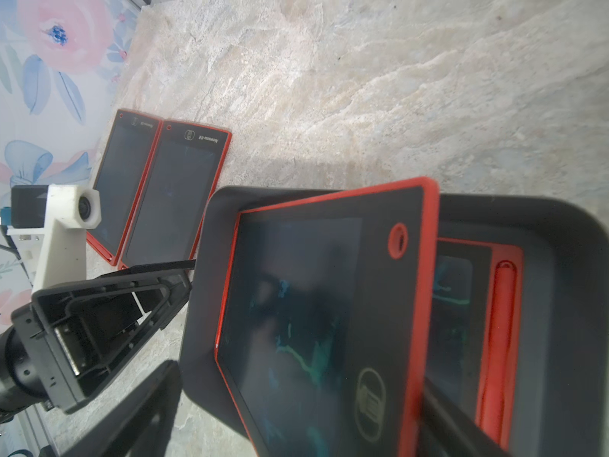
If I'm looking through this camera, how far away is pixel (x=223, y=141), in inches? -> 12.4 inches
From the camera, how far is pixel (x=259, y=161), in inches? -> 11.4 inches
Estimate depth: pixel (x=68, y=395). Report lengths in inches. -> 5.9 inches
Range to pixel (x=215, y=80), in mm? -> 344 millimeters
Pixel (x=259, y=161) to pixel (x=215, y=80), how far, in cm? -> 14.8 centimeters
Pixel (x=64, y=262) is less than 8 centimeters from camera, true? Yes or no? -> no
